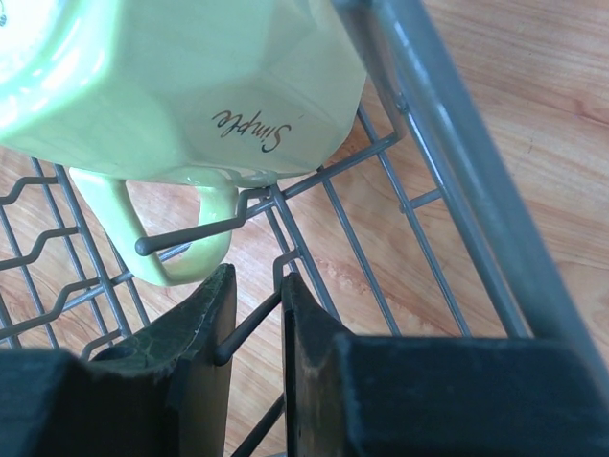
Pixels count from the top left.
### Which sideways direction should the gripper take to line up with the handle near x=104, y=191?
left

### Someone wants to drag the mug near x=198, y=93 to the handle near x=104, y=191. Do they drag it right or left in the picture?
left

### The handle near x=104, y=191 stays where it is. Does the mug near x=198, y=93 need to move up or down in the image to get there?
down

